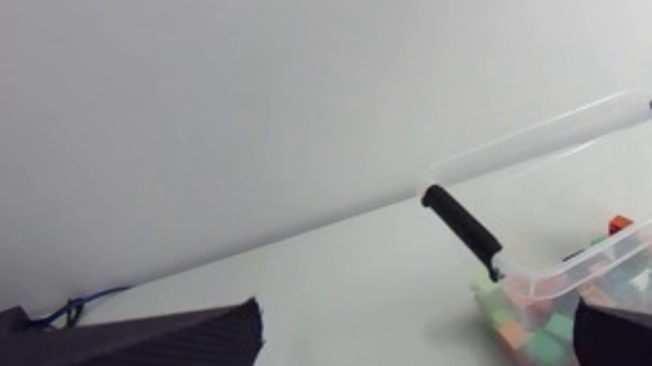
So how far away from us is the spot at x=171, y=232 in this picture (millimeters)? 727 mm
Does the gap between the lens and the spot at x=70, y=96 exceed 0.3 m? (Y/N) Y
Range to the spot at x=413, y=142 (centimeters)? 70.9 cm
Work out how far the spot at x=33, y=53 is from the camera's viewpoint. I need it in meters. 0.573 m
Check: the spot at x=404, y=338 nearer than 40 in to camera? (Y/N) Y
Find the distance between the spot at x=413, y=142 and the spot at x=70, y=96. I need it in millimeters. 495 mm
